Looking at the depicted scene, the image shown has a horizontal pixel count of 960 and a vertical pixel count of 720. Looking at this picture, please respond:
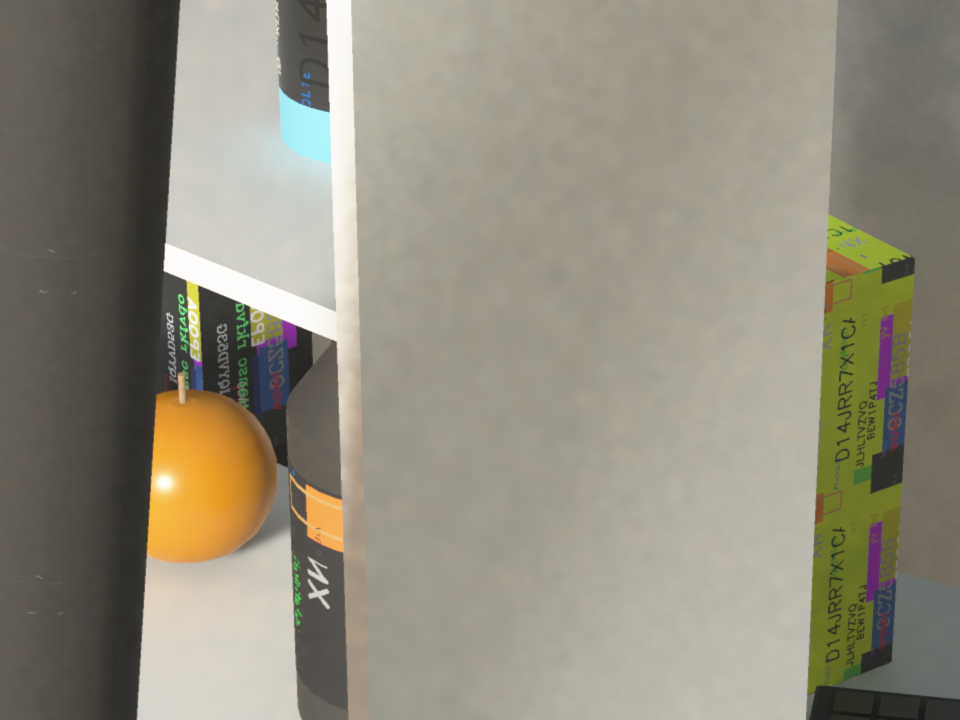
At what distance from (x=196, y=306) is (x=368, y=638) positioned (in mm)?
498

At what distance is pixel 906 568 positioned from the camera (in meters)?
1.770

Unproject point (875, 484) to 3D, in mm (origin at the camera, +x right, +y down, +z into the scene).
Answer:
(167, 53, 1334)

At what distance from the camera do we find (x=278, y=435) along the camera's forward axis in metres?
1.335

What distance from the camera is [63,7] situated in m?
0.562

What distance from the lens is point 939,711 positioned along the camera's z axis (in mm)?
1316

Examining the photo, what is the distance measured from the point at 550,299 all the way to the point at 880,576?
0.571 m

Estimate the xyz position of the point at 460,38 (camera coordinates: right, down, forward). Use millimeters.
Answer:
(-5, -78, 762)

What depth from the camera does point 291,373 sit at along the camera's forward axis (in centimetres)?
132.8

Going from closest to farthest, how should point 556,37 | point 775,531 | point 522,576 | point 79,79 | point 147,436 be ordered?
point 79,79, point 147,436, point 556,37, point 522,576, point 775,531

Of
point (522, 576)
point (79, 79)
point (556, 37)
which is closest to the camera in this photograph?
point (79, 79)

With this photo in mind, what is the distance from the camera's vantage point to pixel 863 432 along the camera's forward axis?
1.318m

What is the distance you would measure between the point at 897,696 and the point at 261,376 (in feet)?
0.980

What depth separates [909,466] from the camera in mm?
1743

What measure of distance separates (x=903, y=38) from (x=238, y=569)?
2.309ft

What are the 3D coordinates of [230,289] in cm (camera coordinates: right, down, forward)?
(-6.3, -1.8, 79.6)

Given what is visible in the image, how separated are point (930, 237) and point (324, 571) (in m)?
0.813

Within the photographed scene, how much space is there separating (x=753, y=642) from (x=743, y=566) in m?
0.029

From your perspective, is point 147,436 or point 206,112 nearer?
point 147,436

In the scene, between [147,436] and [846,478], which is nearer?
[147,436]

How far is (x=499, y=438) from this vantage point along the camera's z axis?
820 mm

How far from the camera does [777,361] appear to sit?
0.907 m

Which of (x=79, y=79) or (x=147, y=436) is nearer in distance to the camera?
(x=79, y=79)
